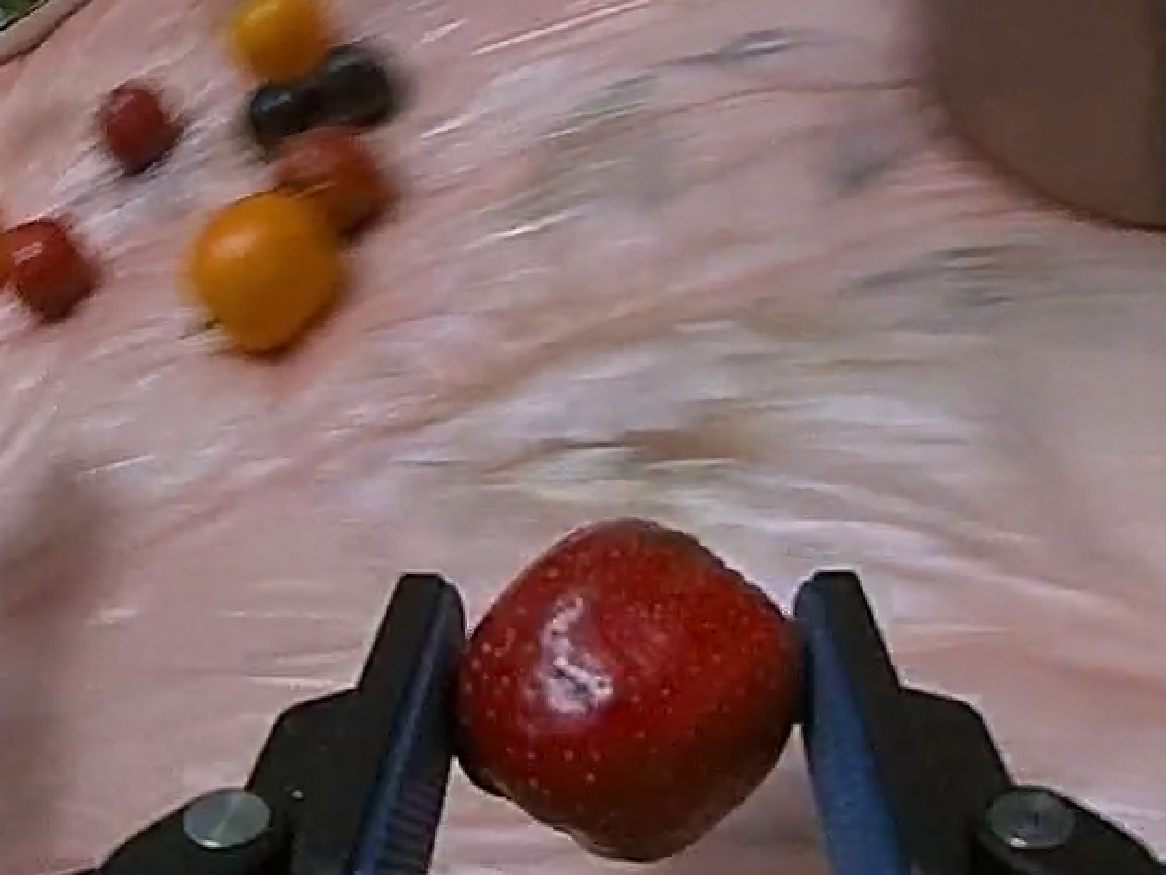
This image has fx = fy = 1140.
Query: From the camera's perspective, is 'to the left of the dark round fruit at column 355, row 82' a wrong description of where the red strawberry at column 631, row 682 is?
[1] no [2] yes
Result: [2]
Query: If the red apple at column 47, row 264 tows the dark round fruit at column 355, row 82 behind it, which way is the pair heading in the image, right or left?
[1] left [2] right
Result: [1]
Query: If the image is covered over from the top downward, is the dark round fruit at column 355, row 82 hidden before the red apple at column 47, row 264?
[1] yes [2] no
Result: [1]
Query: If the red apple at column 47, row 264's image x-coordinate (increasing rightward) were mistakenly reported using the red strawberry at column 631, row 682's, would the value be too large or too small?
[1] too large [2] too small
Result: [1]
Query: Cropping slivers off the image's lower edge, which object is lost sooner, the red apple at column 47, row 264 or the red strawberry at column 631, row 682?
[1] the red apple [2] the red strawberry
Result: [2]
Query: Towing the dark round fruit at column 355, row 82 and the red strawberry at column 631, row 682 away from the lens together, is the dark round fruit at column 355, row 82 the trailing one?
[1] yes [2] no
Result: [2]
